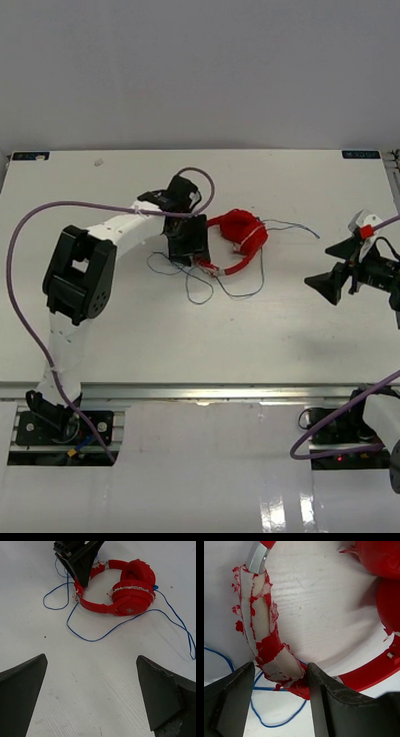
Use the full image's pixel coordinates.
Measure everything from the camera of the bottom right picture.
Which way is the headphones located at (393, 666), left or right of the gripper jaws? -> right
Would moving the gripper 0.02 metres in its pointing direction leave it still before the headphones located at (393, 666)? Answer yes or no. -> no
